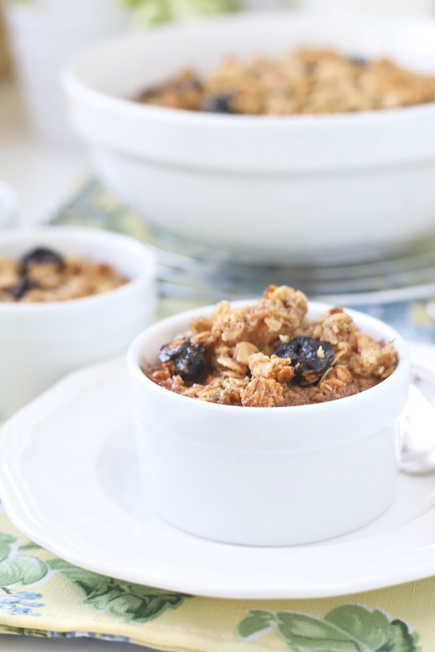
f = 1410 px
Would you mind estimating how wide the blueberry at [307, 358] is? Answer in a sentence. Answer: Width-wise, the blueberry at [307, 358] comes in at 0.018 meters.
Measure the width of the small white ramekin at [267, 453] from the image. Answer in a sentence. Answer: The real width of the small white ramekin at [267, 453] is roughly 0.081 meters.
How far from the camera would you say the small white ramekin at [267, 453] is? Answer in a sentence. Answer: From the lens, the small white ramekin at [267, 453] is about 0.431 meters away.
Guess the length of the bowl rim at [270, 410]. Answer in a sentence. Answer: The maximum extent of the bowl rim at [270, 410] is roughly 0.090 meters.
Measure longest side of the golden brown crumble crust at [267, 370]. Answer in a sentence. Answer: The estimated length of the golden brown crumble crust at [267, 370] is 0.084 meters.
